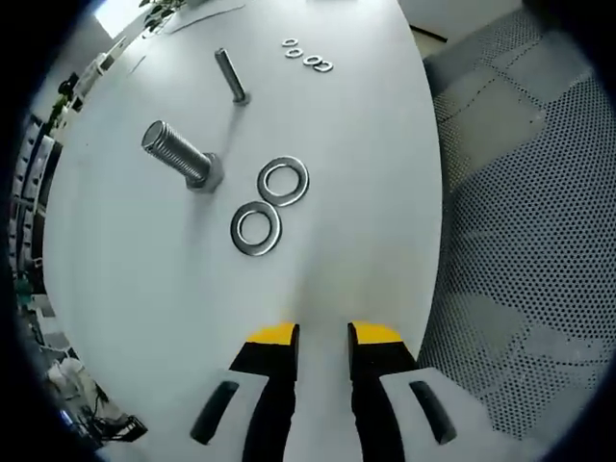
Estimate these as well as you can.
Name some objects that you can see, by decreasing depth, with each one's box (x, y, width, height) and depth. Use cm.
- small metal washer: [303, 55, 19, 11], 15.2 cm
- small metal washer: [313, 61, 20, 12], 15.0 cm
- small metal washer: [257, 157, 52, 50], 13.8 cm
- small metal washer: [230, 201, 52, 55], 13.1 cm
- large metal bolt: [141, 120, 82, 72], 12.0 cm

